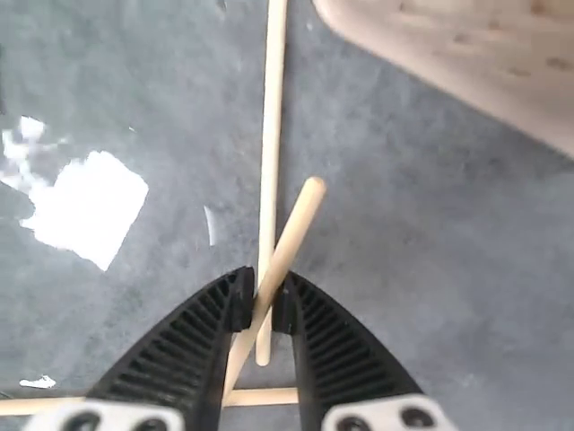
The spot at (121, 32) from the spot at (318, 112), distance? Measure in millimeters. Answer: Approximately 69 mm.
Tell me the distance between the camera and the spot at (170, 361). Measure in millimeters. Answer: It's about 89 mm away.
Has the spot at (382, 85) got more than 200 mm of space between it and the camera? Return a boolean. Answer: False
What's the camera depth reading for the spot at (344, 65)? Measure in millimeters. Answer: It's roughly 135 mm from the lens.
Report the point-to-point distance between the spot at (382, 85) and the spot at (360, 125). Measure in millimeters. Answer: About 15 mm.
How far away does the spot at (318, 112) sit from the point where this was shot? Measure in millimeters. Answer: Looks like 138 mm.
Along the viewing direction, how far away is the spot at (121, 32)? Measure in millimeters. Answer: That's 131 mm.
How far away from the viewer does the spot at (429, 209) sit? Measure in millimeters. Answer: 148 mm from the camera.
